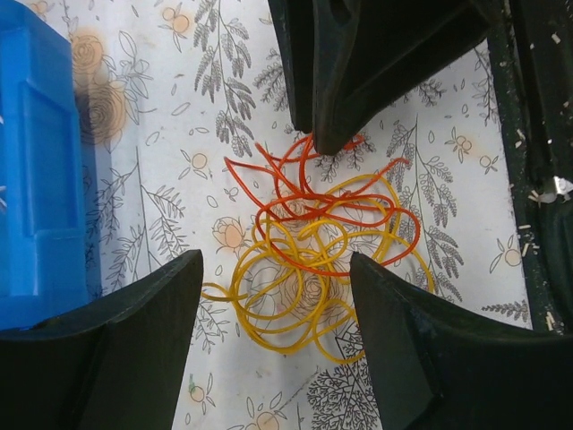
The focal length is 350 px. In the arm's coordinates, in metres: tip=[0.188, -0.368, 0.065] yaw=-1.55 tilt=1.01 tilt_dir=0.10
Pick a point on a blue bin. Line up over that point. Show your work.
Blue bin: at (42, 219)
Where the gripper would land: (287, 261)
Error right in the image: about -0.111 m
Error up in the image: about 0.019 m
Image right, in the arm's axes = (cos(yaw), sin(yaw)) = (cos(-1.55), sin(-1.55)) = (0.021, -1.000)
Image up, in the arm's axes = (-sin(yaw), cos(yaw)) = (1.000, 0.021)
Move = error right * image right + error up * image up = -0.111 * (0.021, -1.000) + 0.019 * (1.000, 0.021) = (0.017, 0.111) m
Goal = tip + move = (0.188, -0.368) + (0.017, 0.111) = (0.205, -0.257) m
Length of the move = sqrt(0.017^2 + 0.111^2) = 0.112 m
Lined up before moving (within 0.02 m)? 0.112 >= 0.02, so no
